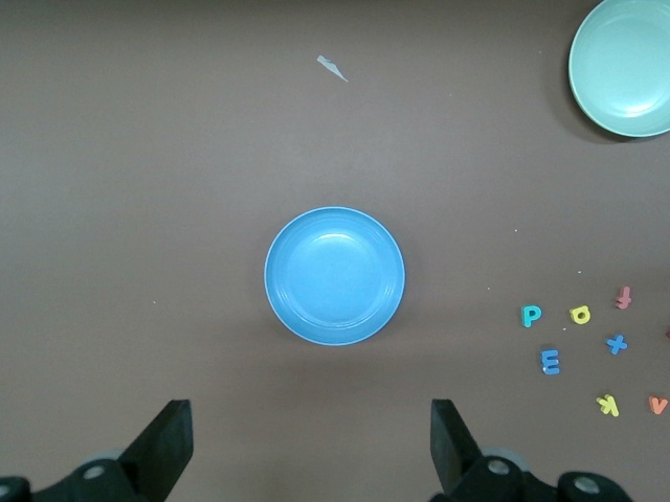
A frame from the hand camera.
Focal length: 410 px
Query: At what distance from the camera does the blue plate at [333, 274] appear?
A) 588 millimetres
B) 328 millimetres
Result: A
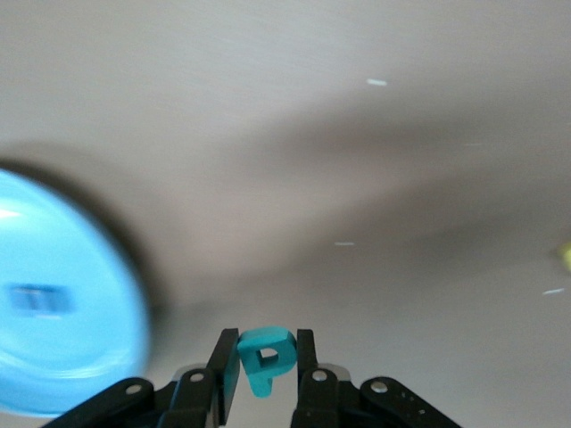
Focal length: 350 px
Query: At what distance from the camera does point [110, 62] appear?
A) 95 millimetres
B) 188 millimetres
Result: B
